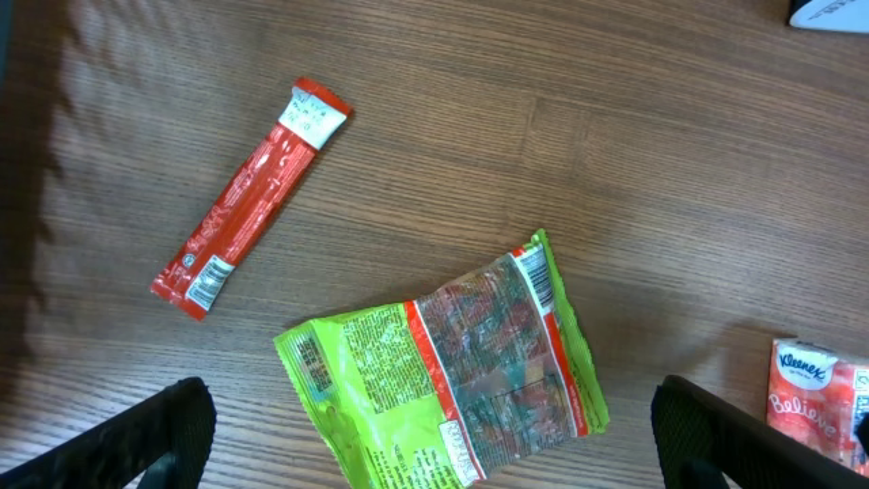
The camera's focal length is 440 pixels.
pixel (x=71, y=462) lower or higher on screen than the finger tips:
lower
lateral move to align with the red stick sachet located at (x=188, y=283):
0.142 m to the left
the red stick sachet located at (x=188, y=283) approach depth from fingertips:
0.145 m
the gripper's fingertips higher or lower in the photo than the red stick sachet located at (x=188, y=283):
lower
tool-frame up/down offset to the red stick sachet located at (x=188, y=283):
0.058 m down
